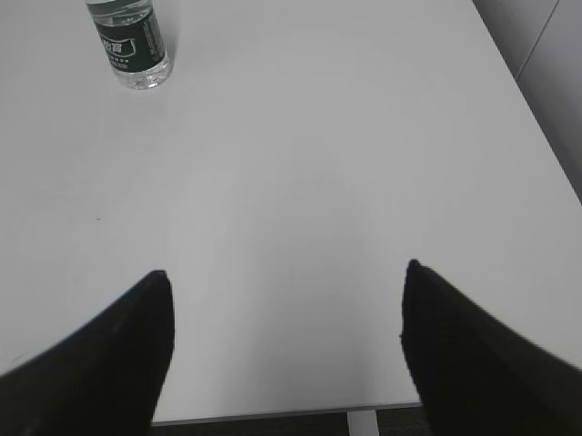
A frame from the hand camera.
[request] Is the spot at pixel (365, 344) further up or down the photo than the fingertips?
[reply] Down.
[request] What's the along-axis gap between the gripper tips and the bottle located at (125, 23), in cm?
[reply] 35.2 centimetres.
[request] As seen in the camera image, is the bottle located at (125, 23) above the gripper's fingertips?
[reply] Yes.
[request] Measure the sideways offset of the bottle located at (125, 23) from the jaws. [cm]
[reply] Left by 14.4 centimetres.
